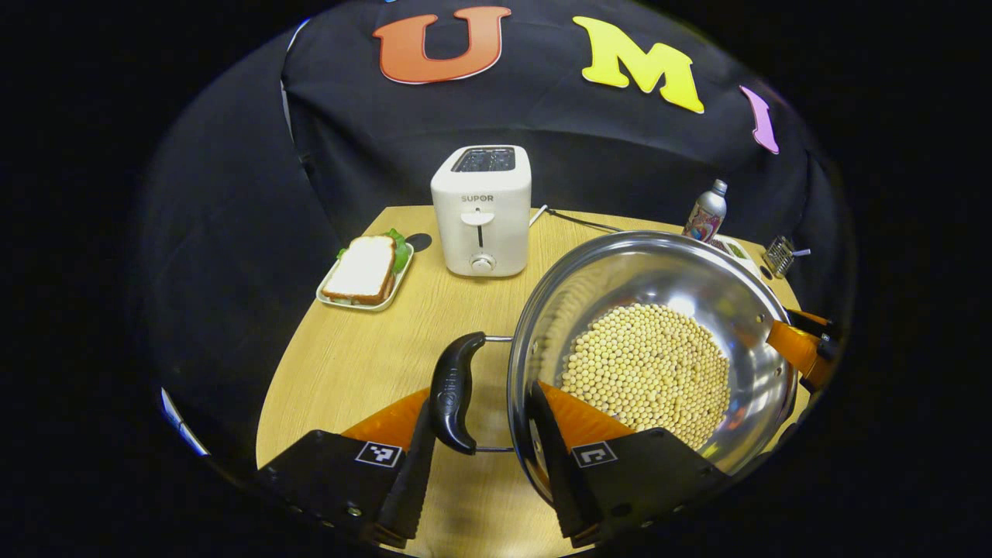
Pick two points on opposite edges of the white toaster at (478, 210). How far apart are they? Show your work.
Real size ≈ 11.0 cm
Edges: (435, 210), (529, 210)
Apparent size = 529 - 435 = 94 px
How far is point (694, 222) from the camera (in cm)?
32.7
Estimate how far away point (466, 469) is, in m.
0.17
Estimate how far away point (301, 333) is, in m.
0.28
